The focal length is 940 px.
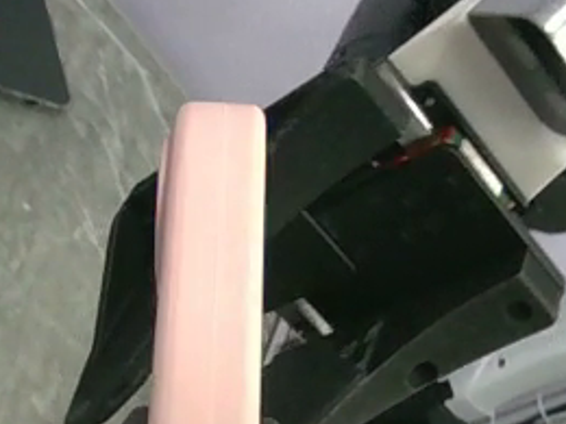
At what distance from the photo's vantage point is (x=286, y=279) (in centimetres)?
29.5

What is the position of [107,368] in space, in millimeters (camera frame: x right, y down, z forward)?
(-48, 43, 254)

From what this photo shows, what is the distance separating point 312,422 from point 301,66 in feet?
2.03

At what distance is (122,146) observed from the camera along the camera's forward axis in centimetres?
71.6

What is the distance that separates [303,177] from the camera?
252mm

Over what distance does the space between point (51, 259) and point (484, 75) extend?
1.308 ft

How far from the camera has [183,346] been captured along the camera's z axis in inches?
4.04

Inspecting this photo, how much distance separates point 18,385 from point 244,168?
44.3cm

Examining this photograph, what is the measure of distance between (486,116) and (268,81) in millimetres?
620

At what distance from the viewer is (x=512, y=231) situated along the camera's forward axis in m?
0.26

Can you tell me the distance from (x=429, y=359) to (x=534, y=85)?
82mm

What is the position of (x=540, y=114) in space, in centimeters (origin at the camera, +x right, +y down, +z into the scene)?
(6.7, -2.5, 25.1)

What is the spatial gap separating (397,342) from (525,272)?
41 millimetres

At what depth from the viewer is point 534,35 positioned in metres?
0.22

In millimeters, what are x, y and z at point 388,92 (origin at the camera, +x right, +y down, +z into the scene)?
(26, -29, 241)

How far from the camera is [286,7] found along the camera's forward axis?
832mm

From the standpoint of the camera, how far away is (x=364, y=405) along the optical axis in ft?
0.88

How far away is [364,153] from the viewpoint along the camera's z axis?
248 mm
